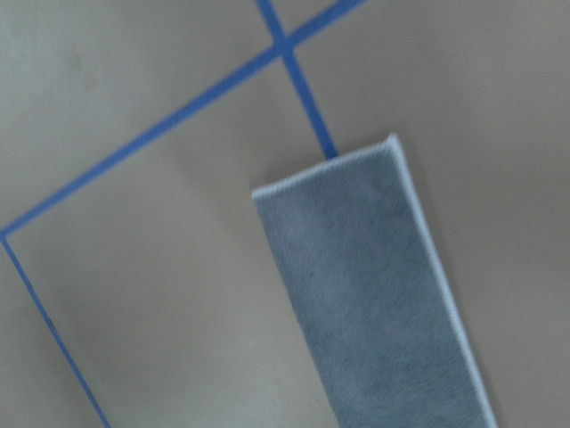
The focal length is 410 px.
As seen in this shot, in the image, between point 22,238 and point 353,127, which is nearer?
point 353,127

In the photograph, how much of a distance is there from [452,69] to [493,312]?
169 mm

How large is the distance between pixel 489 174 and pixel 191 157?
0.738 ft

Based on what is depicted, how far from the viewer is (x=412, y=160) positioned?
0.279 metres

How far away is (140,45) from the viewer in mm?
332

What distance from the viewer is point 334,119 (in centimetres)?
29.2

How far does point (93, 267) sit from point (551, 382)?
409 millimetres

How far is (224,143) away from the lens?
0.329 meters

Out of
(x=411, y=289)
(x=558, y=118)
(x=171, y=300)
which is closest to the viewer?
(x=558, y=118)

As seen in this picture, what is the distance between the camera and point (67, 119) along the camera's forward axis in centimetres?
37.9

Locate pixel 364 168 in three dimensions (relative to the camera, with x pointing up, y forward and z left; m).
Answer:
(0.032, 0.291, -0.057)

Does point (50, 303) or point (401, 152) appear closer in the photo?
point (401, 152)

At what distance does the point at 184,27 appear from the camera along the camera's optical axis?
314mm

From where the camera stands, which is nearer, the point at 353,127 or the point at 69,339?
the point at 353,127

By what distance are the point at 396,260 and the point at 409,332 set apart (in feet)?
0.190

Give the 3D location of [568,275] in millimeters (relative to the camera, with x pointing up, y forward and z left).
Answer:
(-40, 267, -185)

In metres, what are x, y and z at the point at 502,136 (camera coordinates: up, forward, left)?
(0.048, 0.258, -0.137)

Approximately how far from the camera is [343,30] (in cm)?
27.5

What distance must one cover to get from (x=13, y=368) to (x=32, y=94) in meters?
0.357

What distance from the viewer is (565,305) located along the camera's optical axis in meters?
0.272

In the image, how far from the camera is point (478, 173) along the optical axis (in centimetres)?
26.8

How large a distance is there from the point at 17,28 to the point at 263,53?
244 millimetres

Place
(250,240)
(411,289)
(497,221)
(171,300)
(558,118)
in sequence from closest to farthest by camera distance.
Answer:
(558,118), (497,221), (411,289), (250,240), (171,300)
